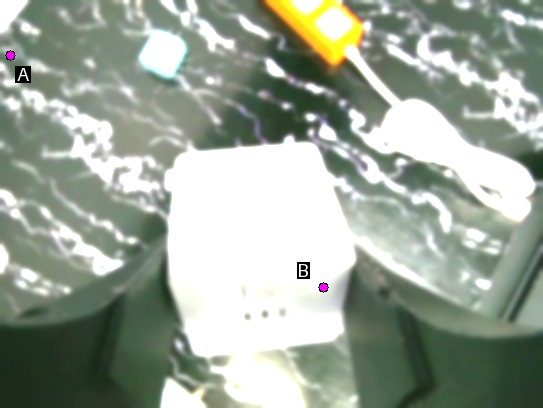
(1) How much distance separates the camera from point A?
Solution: 49.0 cm
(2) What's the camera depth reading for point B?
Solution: 12.3 cm
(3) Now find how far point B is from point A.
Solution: 56.7 cm
